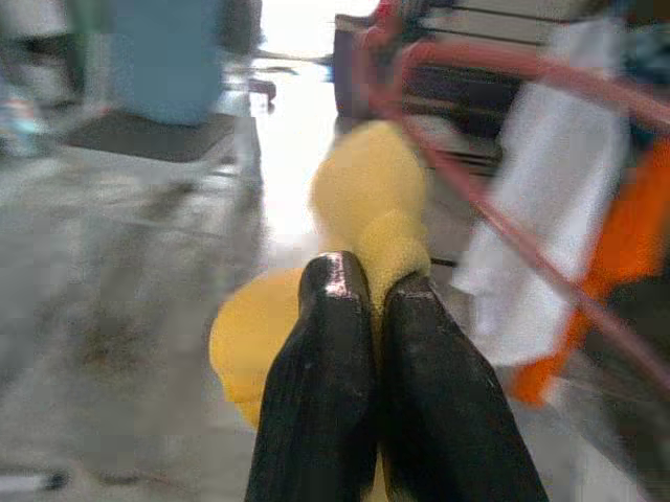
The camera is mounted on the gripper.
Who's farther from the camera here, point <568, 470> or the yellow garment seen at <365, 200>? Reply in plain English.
Point <568, 470> sits farther back.

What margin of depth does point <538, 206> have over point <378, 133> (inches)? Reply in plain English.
Around 22.3 inches, I think.

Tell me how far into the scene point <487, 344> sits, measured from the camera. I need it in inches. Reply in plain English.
I'd say 32.2 inches.

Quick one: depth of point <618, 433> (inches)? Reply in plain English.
About 36.6 inches from the camera.

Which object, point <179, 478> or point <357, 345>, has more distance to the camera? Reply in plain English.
Point <179, 478> lies farther out.

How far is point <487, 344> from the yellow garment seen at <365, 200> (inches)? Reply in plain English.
About 31.2 inches.

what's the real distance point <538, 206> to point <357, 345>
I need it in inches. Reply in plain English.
I'd say 27.6 inches.

